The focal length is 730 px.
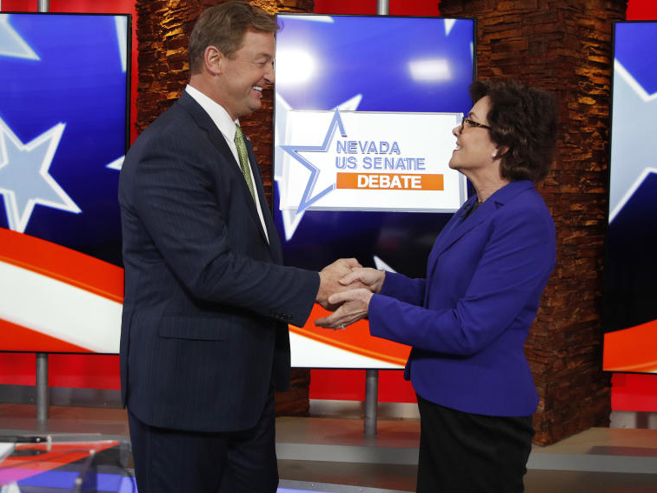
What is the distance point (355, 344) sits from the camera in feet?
12.5

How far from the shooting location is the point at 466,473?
1858 mm

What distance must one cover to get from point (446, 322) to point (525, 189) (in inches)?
16.3

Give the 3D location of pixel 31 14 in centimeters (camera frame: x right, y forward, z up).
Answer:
(-154, 382, 120)

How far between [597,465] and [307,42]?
268 cm

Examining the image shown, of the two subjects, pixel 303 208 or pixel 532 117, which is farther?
pixel 303 208

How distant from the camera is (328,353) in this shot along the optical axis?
3.81 m

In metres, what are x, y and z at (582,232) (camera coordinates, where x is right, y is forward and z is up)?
(1.43, 4.06, 0.08)

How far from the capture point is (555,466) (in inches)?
152

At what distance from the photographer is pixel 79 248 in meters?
3.90

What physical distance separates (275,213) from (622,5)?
237 centimetres

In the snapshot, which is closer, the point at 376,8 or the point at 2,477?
the point at 2,477

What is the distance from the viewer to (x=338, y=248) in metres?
3.76

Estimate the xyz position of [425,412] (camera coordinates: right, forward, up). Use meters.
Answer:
(0.26, 1.96, -0.45)

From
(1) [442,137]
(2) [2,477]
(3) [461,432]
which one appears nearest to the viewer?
(2) [2,477]

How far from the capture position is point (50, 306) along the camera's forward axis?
3.92 m

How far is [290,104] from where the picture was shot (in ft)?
12.2

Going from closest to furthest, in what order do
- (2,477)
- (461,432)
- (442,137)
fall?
(2,477) → (461,432) → (442,137)

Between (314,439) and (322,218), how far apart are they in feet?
3.99

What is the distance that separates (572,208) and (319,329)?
1548 mm

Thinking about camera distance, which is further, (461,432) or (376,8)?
(376,8)

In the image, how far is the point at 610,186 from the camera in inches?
148

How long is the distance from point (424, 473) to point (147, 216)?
1.00 meters
